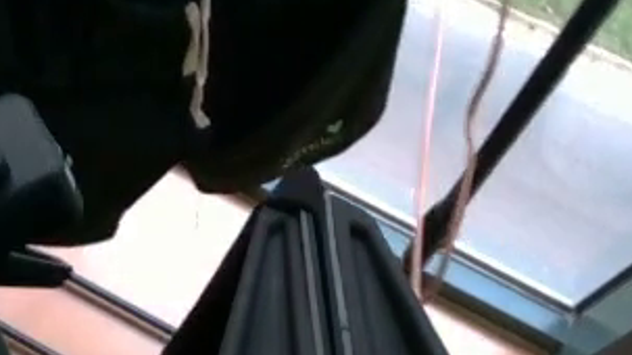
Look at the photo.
The depth of the surface at (509, 293) is 1528 mm.
In terms of distance to the camera, between the surface at (512, 188) and the surface at (220, 7) the larger belongs to the surface at (512, 188).
When the surface at (468, 17) and the surface at (578, 333) are compared by distance to the camera, the closer is the surface at (468, 17).
The range from the camera to the surface at (518, 36) is 1126 mm.
From the surface at (422, 3) to the surface at (512, 188) it is 431 mm.
The camera depth at the surface at (422, 3) is 1150 mm.
